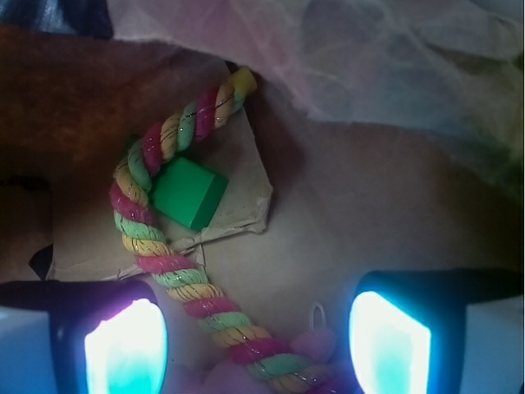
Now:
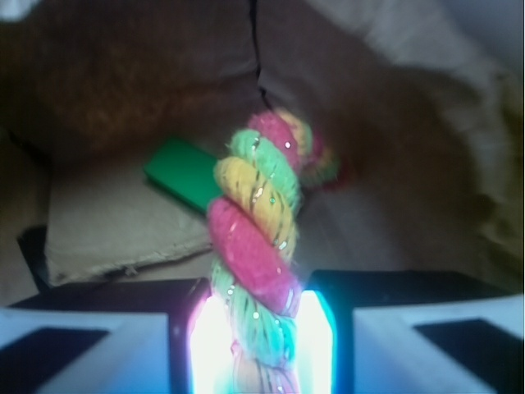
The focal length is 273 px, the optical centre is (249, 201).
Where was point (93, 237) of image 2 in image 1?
[87, 252]
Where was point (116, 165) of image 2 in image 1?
[94, 176]
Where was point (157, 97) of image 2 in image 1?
[111, 95]
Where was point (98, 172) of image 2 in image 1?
[81, 187]
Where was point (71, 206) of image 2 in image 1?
[65, 225]
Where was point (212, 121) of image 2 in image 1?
[173, 107]
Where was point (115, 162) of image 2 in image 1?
[93, 173]
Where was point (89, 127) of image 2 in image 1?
[62, 144]
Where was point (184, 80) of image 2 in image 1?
[126, 71]
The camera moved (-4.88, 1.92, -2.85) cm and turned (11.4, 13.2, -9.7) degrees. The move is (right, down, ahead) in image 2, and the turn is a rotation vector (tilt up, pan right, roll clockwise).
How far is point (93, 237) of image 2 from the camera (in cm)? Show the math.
Same point in image 1: (87, 252)
Lens distortion: small
With the camera's turn undone = (87, 252) rotated by (-11.4, -13.2, 9.7) degrees = (-41, 285)
Parallax in x = -41 − 93 = -134 px
Pixels from centre = -41 − 249 = -290 px
Depth = (focal length × move right − pixels from centre × move ahead) / parallax = (273 × (-4.88) − (-290) × (-2.85)) / (-134) = (-1332.24 − 826.5) / (-134) = -2158.74 / (-134) = 16.1 cm
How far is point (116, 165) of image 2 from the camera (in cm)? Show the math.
Same point in image 1: (94, 176)
Lens distortion: small
With the camera's turn undone = (94, 176) rotated by (-11.4, -13.2, 9.7) degrees = (2, 195)
Parallax in x = 2 − 116 = -114 px
Pixels from centre = 2 − 249 = -247 px
Depth = (focal length × move right − pixels from centre × move ahead) / parallax = (273 × (-4.88) − (-247) × (-2.85)) / (-114) = (-1332.24 − 703.95) / (-114) = -2036.19 / (-114) = 17.9 cm
